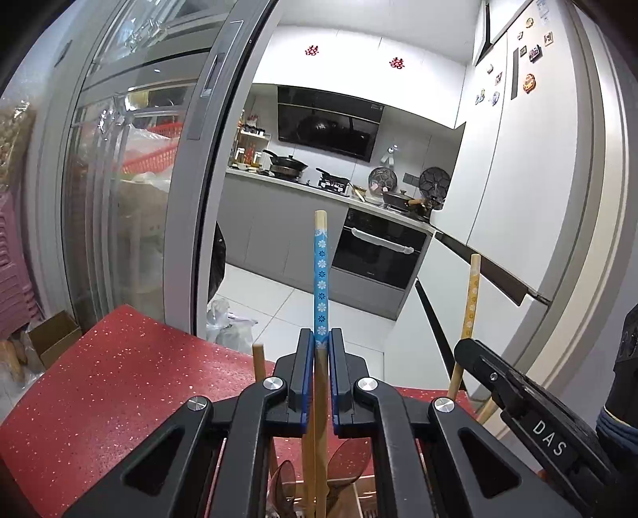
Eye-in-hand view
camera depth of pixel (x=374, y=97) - 58.7 inches.
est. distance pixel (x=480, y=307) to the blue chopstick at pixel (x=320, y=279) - 24.0 inches.
